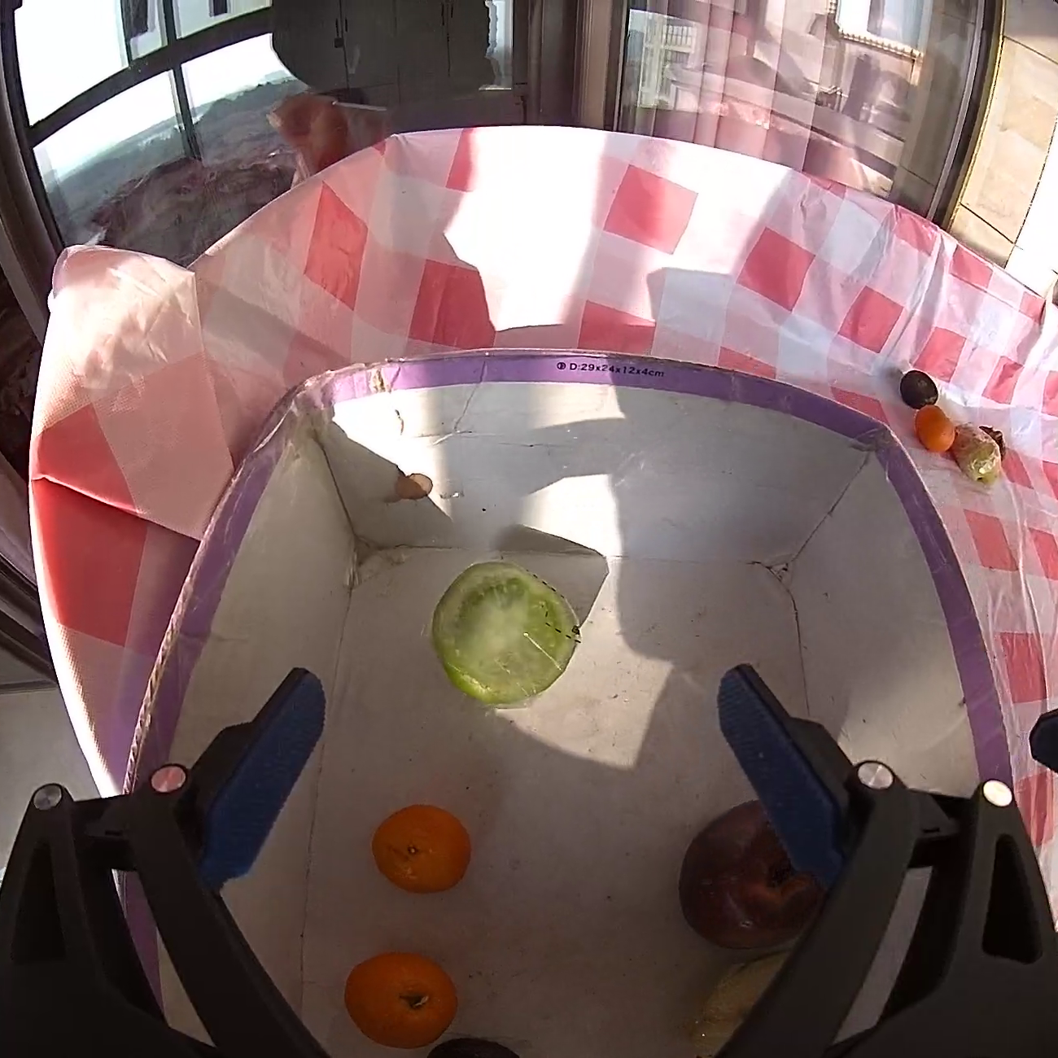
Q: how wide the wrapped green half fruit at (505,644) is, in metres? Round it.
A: 0.06
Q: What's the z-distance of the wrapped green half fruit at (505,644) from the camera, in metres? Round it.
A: 0.21
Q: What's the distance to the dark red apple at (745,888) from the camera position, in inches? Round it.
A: 5
